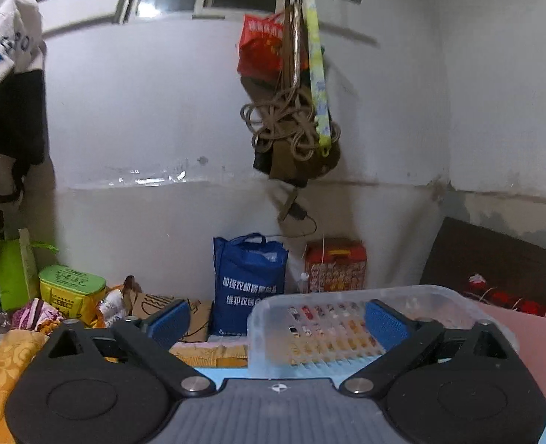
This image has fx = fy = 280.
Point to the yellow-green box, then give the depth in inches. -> x=71, y=288, 31 in
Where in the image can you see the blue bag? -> x=249, y=273
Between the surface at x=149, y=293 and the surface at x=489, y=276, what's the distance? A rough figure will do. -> around 55 in
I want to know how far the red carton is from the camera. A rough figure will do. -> around 44 in
